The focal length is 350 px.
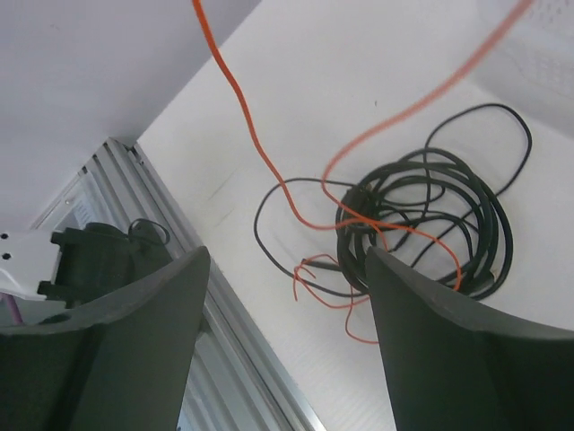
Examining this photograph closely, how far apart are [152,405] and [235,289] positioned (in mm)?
319

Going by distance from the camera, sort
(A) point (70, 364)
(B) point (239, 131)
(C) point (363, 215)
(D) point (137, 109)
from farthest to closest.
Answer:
(D) point (137, 109), (B) point (239, 131), (C) point (363, 215), (A) point (70, 364)

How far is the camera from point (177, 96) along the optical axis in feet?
1.88

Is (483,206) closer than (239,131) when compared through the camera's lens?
Yes

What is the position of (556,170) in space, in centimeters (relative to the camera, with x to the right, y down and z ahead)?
(23.5, -4.4, 30.3)

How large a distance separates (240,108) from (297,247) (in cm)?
23.1

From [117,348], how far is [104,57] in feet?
1.91

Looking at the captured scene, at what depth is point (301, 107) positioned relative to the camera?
0.45m

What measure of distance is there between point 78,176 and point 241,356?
46.0 cm

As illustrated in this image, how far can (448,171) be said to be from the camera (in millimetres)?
324

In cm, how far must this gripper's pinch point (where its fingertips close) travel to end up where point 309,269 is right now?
23.0

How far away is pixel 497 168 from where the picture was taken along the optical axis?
32.5 cm

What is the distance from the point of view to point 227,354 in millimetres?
387

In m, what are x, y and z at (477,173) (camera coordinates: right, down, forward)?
(0.180, -0.044, 0.331)

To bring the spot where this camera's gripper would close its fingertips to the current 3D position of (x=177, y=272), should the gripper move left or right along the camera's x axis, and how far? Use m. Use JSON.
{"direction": "left", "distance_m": 0.035}

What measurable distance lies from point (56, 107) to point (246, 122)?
30.4 cm

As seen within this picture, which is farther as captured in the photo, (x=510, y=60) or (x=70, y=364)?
(x=510, y=60)

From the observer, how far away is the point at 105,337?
69 mm

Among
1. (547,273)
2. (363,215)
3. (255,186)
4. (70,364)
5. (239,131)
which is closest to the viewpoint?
(70,364)

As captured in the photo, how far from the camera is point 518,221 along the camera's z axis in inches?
11.96

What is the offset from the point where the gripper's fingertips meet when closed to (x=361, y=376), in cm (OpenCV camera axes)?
(6.9, 12.7, 17.1)

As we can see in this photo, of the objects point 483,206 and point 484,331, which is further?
point 483,206

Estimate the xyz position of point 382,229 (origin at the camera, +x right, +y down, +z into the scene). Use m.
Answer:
(0.094, 0.009, 0.349)

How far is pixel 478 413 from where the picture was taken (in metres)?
0.07

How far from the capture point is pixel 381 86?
406mm

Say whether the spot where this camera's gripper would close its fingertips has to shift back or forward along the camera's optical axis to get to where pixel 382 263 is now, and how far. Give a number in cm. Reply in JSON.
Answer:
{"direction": "back", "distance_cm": 2.3}
